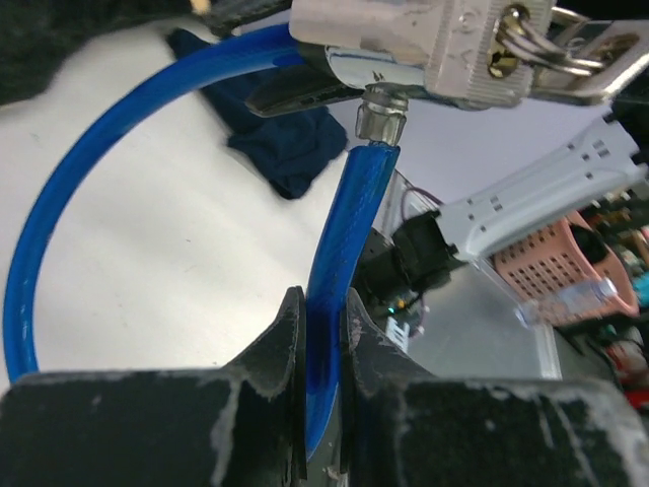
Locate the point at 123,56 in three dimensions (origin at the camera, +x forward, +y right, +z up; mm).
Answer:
(470, -249, 224)

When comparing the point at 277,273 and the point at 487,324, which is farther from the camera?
the point at 487,324

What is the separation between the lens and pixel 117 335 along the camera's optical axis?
0.324m

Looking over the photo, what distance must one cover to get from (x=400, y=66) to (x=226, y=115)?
1.567 feet

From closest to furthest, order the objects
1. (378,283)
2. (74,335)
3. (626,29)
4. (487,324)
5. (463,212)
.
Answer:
(626,29) → (74,335) → (463,212) → (378,283) → (487,324)

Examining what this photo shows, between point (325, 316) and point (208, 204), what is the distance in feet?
1.207

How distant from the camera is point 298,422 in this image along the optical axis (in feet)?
0.257

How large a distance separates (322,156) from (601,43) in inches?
19.75

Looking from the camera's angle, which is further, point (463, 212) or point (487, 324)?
point (487, 324)

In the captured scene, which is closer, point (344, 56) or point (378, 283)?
point (344, 56)

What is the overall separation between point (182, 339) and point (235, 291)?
80 mm

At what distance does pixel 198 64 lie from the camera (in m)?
0.133

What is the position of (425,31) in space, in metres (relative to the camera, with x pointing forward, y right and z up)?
(0.084, 0.020, 0.045)

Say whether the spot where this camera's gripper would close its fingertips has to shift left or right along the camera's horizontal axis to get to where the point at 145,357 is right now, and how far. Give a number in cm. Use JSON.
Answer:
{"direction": "left", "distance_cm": 15.3}

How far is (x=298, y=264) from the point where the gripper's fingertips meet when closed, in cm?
35.5

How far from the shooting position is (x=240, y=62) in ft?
0.423

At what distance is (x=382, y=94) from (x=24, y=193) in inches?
13.89

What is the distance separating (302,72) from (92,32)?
0.358 m

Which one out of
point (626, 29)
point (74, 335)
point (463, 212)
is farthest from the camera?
point (463, 212)

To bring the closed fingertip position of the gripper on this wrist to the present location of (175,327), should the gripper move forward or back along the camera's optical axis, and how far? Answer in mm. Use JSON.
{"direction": "forward", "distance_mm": 211}

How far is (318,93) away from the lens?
0.118 metres

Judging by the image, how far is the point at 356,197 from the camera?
0.339 ft

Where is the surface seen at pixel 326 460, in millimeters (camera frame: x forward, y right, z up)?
(393, -5, -217)

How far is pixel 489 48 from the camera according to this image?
0.271 ft

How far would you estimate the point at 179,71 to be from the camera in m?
0.135

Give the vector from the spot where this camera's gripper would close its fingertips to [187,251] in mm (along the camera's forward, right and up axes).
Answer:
(256, -145, 11)

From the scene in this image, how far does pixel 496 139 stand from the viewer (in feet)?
2.313
